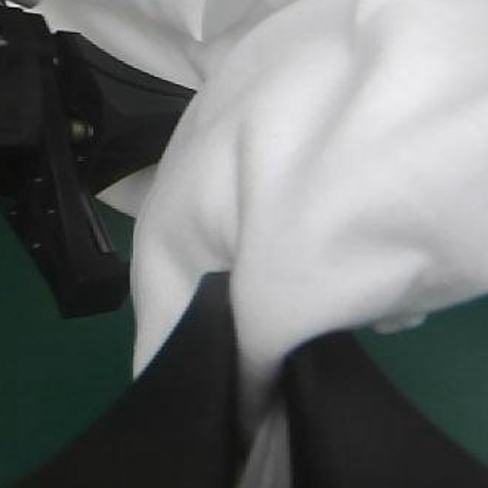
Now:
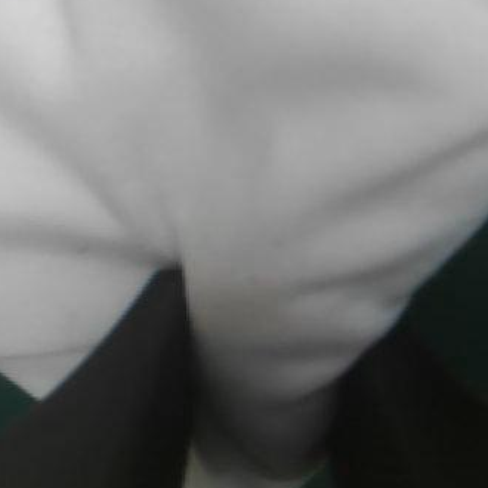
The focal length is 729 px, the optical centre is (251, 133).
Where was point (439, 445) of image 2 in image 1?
on the gripper
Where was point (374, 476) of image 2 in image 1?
on the gripper
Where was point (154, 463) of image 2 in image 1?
on the gripper
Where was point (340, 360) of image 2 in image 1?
on the gripper
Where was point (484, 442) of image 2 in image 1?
on the gripper
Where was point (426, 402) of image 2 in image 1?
on the gripper
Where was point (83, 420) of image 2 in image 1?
on the gripper
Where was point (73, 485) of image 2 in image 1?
on the gripper
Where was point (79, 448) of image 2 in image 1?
on the gripper
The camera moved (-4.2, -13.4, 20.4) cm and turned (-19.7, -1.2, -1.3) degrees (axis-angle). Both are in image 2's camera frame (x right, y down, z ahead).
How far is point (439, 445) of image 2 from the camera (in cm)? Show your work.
Match in image 1: it moves with the camera, so can't triangulate
Depth: about 7.2 cm
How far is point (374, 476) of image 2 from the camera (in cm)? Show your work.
Match in image 1: it moves with the camera, so can't triangulate
Depth: about 8.2 cm
